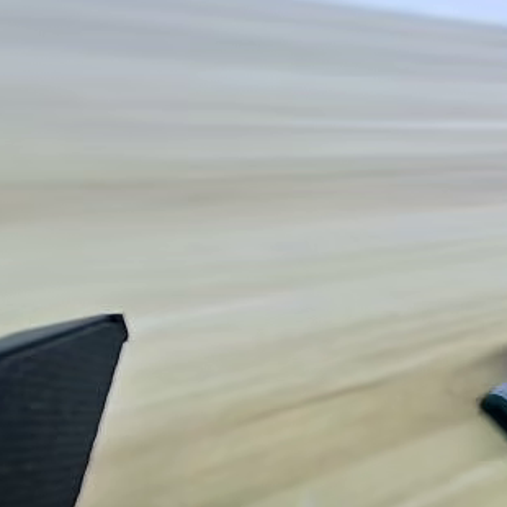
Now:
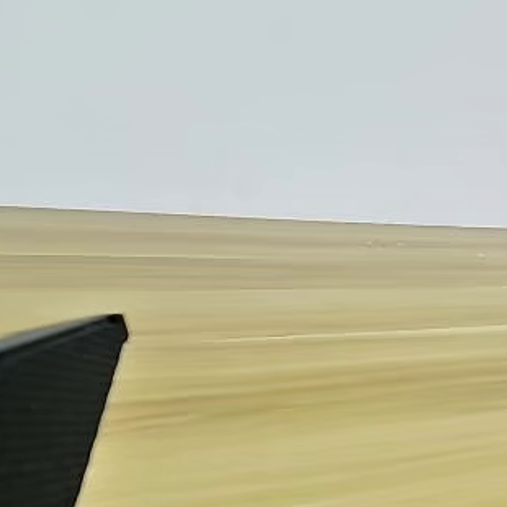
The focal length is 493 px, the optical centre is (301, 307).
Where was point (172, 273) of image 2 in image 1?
[94, 41]
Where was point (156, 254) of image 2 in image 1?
[69, 17]
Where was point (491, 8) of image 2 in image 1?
out of view
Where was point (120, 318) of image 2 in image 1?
on the gripper
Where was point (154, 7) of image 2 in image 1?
out of view
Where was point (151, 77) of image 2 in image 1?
out of view
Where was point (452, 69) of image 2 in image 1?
out of view
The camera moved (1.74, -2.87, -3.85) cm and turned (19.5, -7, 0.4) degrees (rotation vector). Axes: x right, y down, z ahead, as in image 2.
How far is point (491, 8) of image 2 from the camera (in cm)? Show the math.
Same point in image 1: out of view, so can't triangulate
Depth by eye ~ 69.9 cm
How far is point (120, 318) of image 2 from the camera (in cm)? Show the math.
Same point in image 1: it moves with the camera, so can't triangulate
Depth by eye ~ 9.7 cm
